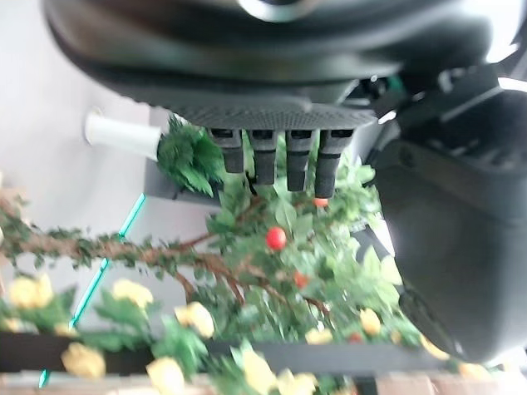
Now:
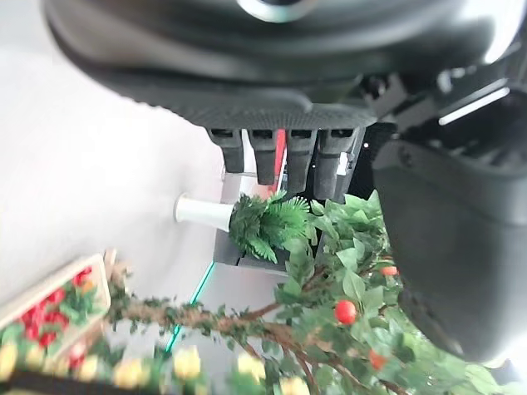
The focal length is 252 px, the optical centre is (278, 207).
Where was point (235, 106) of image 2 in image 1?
on the gripper
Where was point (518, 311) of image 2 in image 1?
on the gripper
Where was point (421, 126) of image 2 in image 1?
on the gripper
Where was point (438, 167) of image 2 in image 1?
on the gripper
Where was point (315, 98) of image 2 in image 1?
on the gripper
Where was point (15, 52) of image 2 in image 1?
out of view
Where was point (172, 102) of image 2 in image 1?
on the gripper
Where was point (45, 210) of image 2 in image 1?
out of view
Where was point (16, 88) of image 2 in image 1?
out of view
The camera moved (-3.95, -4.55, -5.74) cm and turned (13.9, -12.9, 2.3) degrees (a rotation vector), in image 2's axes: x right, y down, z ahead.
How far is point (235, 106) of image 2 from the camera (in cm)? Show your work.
Same point in image 1: it moves with the camera, so can't triangulate
Depth by eye ≈ 6.7 cm
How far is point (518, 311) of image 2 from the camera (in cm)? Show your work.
Same point in image 1: it moves with the camera, so can't triangulate
Depth by eye ≈ 7.2 cm
